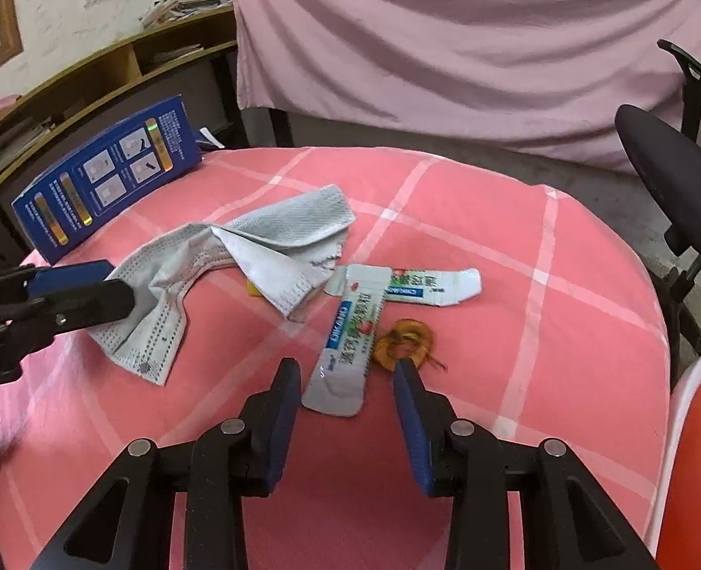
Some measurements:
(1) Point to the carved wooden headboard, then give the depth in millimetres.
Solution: No carved wooden headboard in this image
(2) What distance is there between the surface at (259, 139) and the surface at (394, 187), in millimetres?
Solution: 1354
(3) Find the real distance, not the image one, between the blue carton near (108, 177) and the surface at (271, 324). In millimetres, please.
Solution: 215
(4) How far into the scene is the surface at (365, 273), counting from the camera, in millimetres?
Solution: 170
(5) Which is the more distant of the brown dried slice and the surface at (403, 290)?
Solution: surface at (403, 290)
